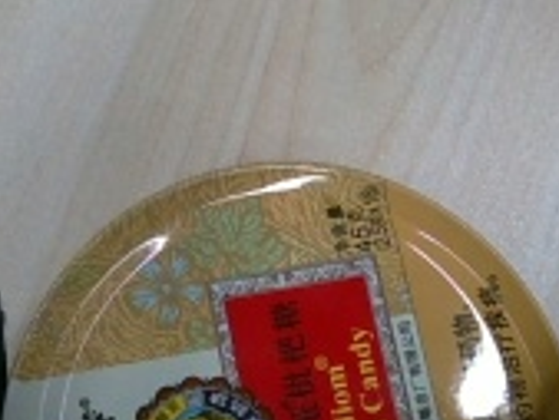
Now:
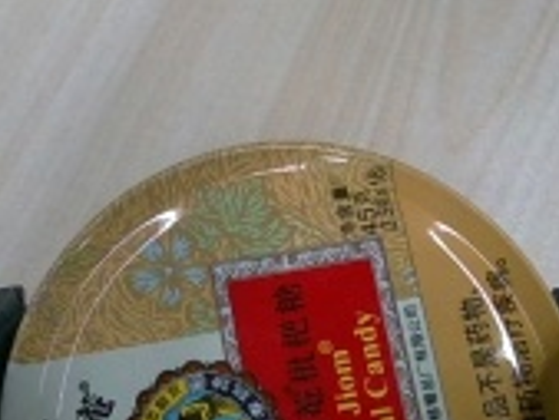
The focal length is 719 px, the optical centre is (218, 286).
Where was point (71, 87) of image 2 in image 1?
out of view
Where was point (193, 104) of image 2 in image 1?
[43, 36]
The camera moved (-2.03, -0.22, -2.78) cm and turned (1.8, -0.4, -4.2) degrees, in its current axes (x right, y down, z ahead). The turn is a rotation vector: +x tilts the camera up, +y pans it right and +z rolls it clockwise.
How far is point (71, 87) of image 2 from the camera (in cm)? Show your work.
Match in image 1: out of view, so can't triangulate
Estimated depth ≈ 14.8 cm
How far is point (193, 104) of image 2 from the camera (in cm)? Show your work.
Match in image 1: (43, 36)
Lens distortion: small
Corrected for the turn = (43, 36) rotated by (-1.8, 0.4, 4.2) degrees = (68, 50)
Parallax in x = 68 - 193 = -125 px
Pixels from centre = 68 - 218 = -150 px
Depth = (focal length × move right - pixels from centre × move ahead) / parallax = (719 × (-2.03) - (-150) × (-2.78)) / (-125) = (-1459.57 - 417) / (-125) = -1876.57 / (-125) = 15.0 cm
